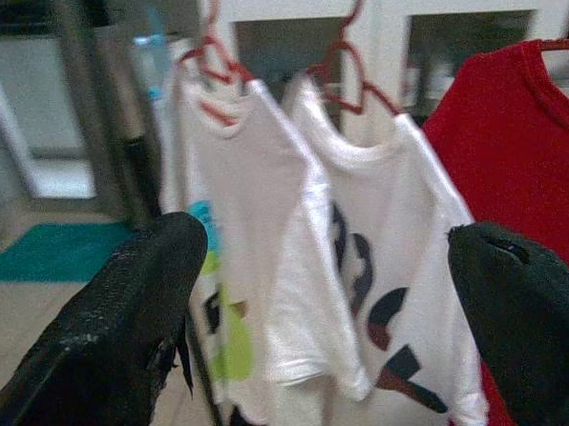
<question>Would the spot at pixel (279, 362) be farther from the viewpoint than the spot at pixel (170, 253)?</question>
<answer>yes</answer>
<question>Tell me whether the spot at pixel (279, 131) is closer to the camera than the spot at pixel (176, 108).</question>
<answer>yes</answer>
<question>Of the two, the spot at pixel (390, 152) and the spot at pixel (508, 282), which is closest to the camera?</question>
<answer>the spot at pixel (508, 282)</answer>
